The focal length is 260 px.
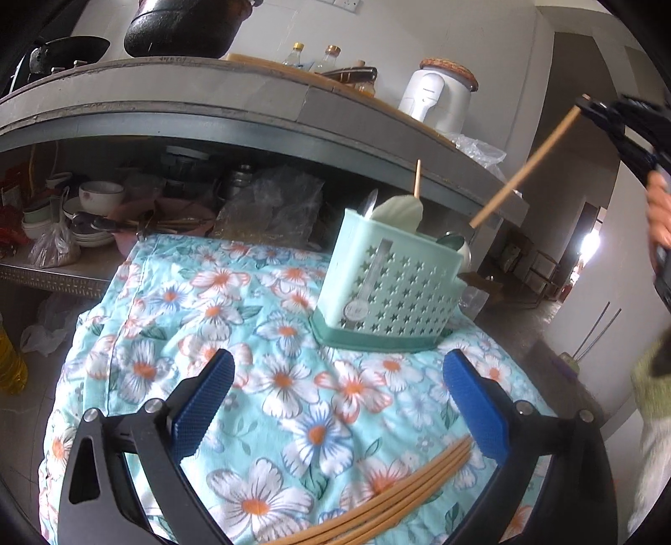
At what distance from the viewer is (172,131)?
27.2 cm

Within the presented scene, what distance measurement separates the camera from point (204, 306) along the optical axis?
10.04 inches

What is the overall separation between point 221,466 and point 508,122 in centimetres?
161.1

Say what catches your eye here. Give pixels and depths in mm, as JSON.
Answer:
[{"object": "floral cloth", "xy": [201, 302], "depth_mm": 258}, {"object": "pale green spoon", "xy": [401, 212], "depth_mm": 234}, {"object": "green utensil holder", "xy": [386, 289], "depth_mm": 262}]

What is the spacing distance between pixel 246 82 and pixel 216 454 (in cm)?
38.6

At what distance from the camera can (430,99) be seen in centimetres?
57.1

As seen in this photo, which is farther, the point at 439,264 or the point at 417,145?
the point at 417,145

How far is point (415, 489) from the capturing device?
152 mm

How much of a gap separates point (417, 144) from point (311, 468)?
0.433 meters

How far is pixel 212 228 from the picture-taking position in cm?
52.4

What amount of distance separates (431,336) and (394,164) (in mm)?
280

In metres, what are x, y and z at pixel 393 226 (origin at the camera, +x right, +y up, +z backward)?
(0.056, 0.055, -0.242)

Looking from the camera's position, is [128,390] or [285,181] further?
[285,181]

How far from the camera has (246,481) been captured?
0.129m

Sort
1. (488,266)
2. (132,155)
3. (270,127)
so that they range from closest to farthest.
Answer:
(270,127) → (132,155) → (488,266)

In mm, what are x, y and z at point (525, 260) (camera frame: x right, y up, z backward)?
(3110, 353, -3394)

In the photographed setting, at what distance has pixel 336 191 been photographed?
722mm

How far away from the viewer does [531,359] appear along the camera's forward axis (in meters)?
1.475
